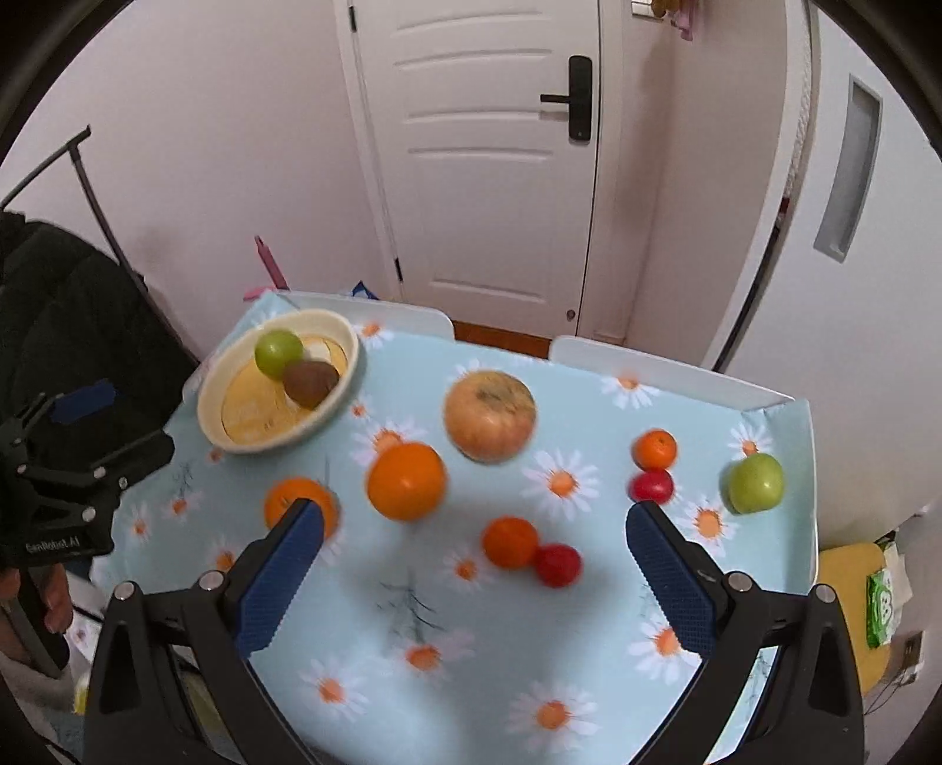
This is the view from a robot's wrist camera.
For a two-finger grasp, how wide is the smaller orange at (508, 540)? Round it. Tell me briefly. Close to 4 centimeters.
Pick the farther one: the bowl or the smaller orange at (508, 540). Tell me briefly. My answer is the bowl.
